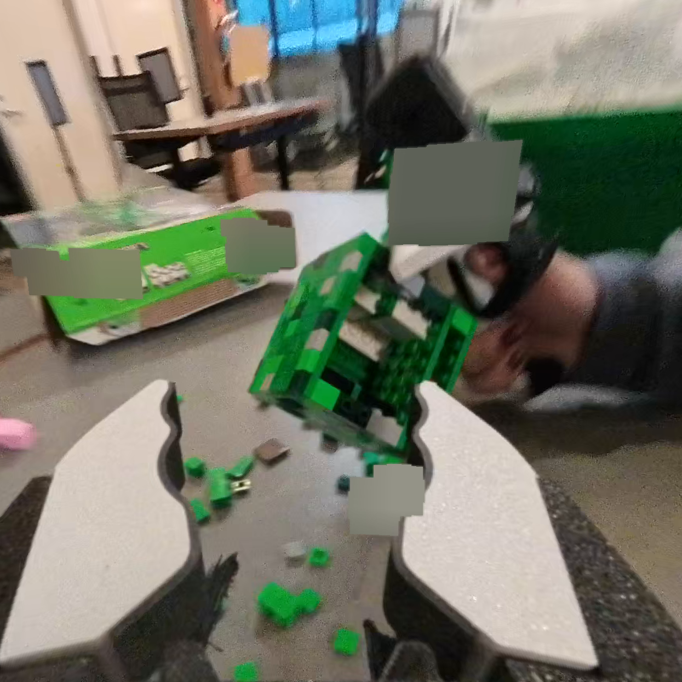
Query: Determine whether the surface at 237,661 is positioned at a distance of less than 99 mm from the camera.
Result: No
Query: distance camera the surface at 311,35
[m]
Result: 5.386 m
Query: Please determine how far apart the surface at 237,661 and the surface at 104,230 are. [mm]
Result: 424 mm
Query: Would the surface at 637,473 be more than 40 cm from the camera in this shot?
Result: No
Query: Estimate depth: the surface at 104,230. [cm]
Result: 44.6 cm
